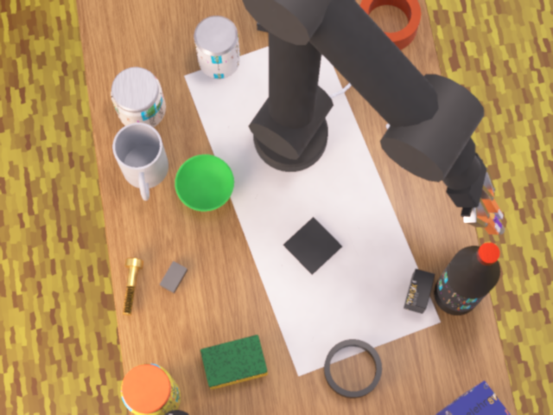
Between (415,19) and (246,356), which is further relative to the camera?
(415,19)

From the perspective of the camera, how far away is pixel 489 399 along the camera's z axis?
1.582m

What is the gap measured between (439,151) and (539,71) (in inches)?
60.68

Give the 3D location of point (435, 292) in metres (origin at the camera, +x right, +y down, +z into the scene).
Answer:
(0.264, 0.142, 1.826)

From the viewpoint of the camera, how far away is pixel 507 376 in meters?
1.802

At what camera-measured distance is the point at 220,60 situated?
1862mm

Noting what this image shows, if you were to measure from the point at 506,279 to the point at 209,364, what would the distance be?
1.164m

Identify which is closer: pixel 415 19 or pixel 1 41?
pixel 415 19

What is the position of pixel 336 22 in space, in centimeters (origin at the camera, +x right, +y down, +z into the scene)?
(7.4, -22.7, 134.3)

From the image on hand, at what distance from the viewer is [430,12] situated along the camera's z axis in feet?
9.532

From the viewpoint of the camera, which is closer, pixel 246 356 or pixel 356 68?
pixel 356 68

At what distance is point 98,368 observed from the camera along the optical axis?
8.717 ft

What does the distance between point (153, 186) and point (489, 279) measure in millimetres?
607

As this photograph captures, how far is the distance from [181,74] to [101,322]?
3.086ft

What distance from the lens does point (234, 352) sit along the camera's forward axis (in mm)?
1774

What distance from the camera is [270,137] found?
1.787 m

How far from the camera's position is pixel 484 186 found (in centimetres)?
161.1
